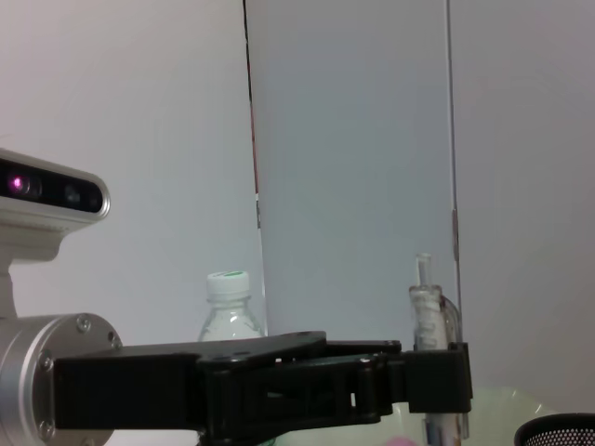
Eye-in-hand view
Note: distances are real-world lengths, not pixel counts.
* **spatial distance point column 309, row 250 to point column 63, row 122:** 13.9 in
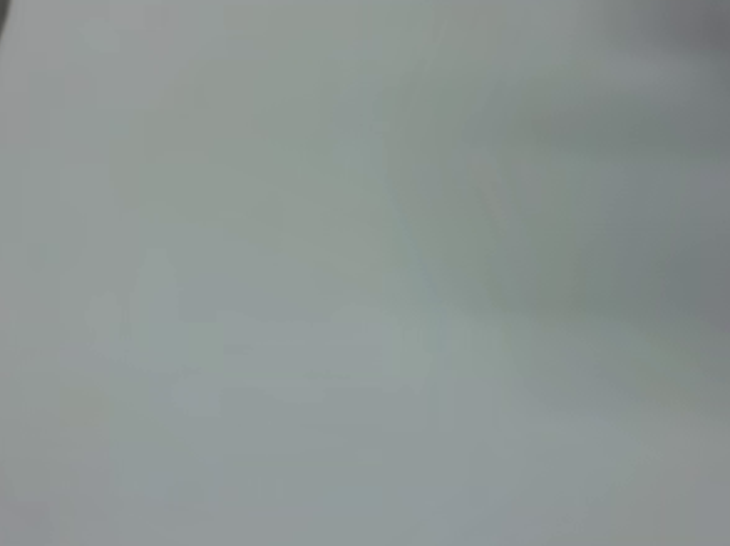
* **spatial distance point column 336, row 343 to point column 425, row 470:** 1.2 in
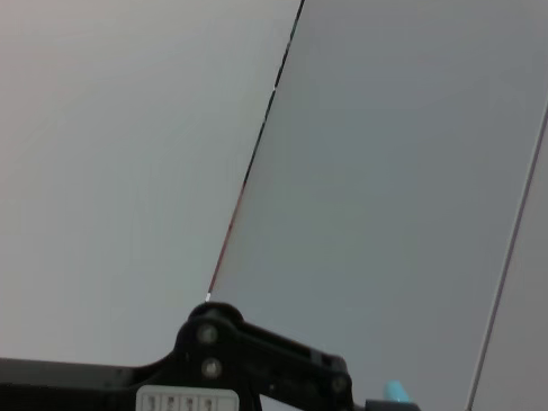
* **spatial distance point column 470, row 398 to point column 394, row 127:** 10.9 in
